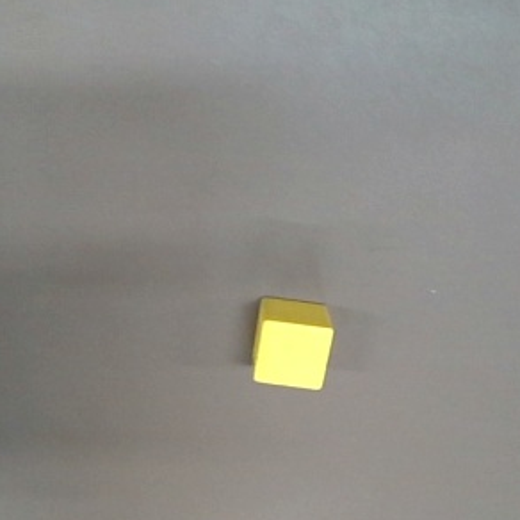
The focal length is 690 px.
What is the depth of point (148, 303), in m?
0.527
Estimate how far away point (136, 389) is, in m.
0.555
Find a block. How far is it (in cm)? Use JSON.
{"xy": [292, 342], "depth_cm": 48.7}
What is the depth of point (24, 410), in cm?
56.5
